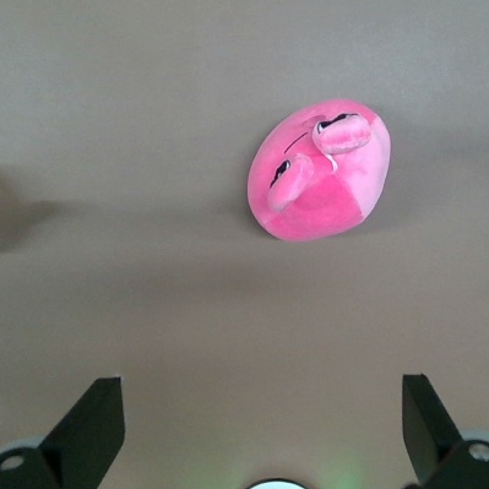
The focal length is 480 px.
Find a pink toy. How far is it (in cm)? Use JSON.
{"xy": [320, 169], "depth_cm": 49.3}
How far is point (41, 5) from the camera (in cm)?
61.4
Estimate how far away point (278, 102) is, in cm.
62.9
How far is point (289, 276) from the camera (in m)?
0.670
